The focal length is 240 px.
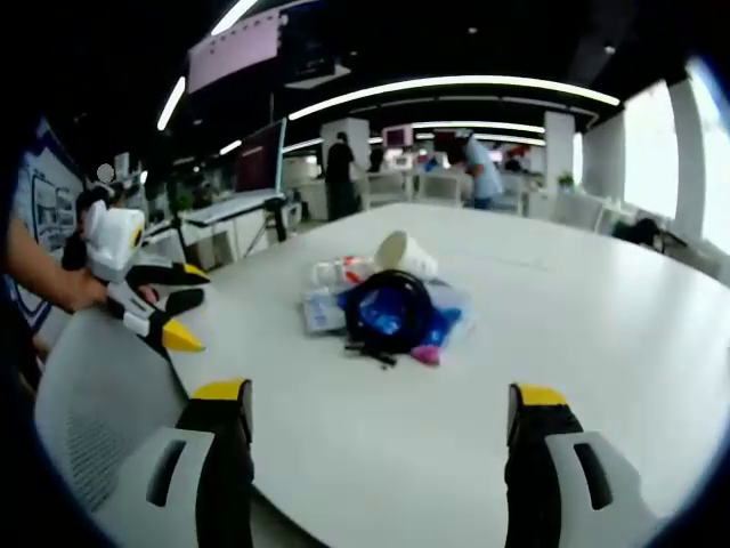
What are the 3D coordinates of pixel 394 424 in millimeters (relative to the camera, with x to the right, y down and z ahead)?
(16, 129, 186)

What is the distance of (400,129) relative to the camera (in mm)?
3091

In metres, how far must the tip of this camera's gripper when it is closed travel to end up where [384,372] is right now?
0.126

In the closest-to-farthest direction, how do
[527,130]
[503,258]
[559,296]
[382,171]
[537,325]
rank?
1. [537,325]
2. [559,296]
3. [503,258]
4. [382,171]
5. [527,130]

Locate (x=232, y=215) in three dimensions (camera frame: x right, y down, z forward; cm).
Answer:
(-38.5, -16.9, 55.2)

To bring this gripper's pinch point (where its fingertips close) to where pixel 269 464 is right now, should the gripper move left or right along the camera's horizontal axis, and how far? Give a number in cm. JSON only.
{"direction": "left", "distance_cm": 10.0}

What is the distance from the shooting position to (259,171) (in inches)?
26.55

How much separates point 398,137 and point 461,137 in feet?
3.503

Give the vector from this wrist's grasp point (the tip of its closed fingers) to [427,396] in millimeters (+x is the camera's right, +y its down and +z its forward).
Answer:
(39, 60, 84)

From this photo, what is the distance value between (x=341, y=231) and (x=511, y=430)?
75.5 centimetres

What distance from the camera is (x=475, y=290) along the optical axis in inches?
15.21

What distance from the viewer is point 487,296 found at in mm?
367

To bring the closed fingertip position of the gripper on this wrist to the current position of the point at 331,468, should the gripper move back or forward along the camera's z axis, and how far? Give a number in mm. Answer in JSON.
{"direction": "forward", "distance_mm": 19}

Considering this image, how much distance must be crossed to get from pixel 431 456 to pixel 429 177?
106.88 inches

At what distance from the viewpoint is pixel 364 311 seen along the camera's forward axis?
31.0 cm

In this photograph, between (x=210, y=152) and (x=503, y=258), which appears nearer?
(x=503, y=258)

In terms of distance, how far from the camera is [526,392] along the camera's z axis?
0.083m

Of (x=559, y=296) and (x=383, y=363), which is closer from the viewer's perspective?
(x=383, y=363)

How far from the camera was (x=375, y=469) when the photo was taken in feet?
0.479

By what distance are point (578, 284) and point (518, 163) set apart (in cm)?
557.4

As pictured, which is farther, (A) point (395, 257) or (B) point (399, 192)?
(B) point (399, 192)

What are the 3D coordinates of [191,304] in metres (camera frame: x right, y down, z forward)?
(-0.361, 0.051, 0.371)

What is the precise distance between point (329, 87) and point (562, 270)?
485.0cm

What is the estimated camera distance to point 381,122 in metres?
5.040

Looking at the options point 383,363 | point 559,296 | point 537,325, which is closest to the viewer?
point 383,363

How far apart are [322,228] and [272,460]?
2.492 feet

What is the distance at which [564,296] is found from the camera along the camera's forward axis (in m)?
0.339
